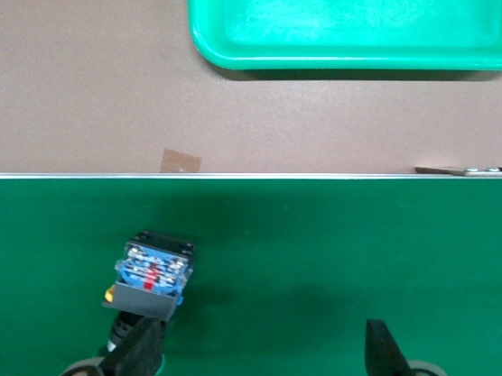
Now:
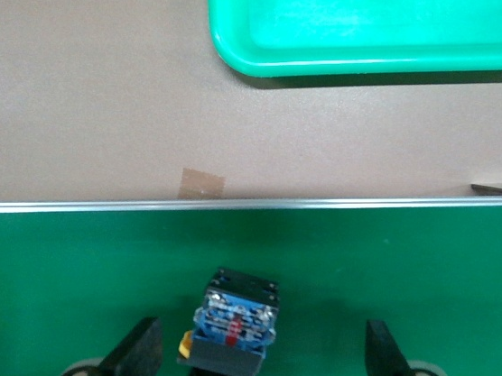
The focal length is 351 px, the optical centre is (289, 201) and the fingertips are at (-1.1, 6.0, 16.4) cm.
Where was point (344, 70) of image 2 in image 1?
[306, 66]
